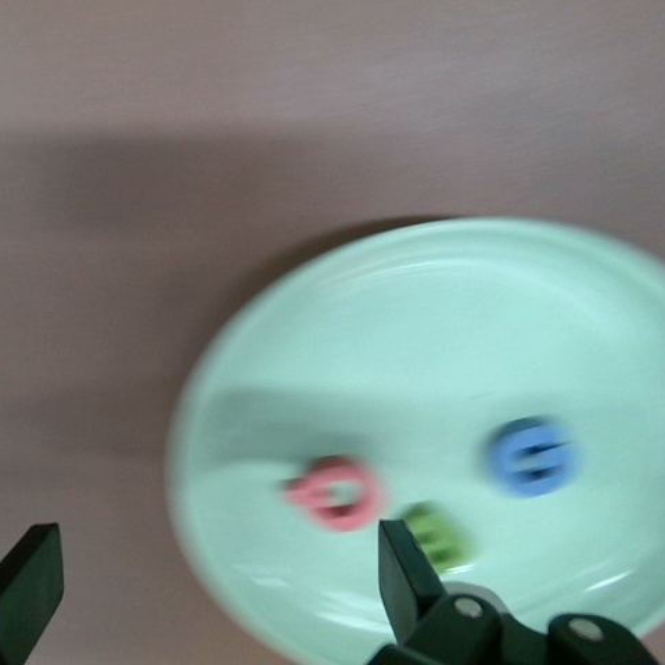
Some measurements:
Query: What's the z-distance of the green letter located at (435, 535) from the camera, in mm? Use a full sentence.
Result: From where the picture was taken, the green letter located at (435, 535) is about 218 millimeters away.
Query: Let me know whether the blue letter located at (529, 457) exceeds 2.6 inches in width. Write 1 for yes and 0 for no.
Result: 0
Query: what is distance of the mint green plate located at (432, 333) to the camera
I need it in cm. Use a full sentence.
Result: Seen from the camera, the mint green plate located at (432, 333) lies at a depth of 19.4 centimeters.
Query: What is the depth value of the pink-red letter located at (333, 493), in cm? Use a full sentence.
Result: Along the camera's viewing axis, the pink-red letter located at (333, 493) is 21.9 centimeters out.
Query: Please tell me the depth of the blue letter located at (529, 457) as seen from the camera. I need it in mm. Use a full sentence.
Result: In this image, the depth of the blue letter located at (529, 457) is roughly 204 millimeters.
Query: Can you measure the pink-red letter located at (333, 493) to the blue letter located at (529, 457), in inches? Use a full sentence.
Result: The distance from the pink-red letter located at (333, 493) to the blue letter located at (529, 457) is 3.0 inches.
